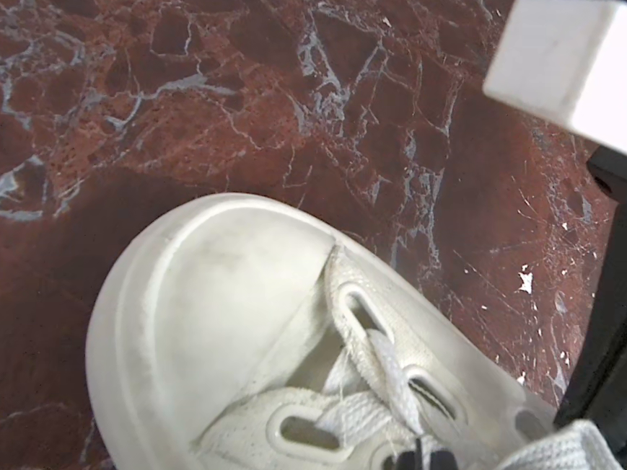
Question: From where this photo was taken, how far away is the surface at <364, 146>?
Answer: 24.7 cm

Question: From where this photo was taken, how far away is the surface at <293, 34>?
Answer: 26.2 cm

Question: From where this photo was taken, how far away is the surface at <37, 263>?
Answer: 19.1 cm

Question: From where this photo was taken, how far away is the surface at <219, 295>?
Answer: 14.9 cm

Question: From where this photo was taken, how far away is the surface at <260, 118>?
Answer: 23.6 cm

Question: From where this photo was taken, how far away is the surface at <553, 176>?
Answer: 28.0 cm

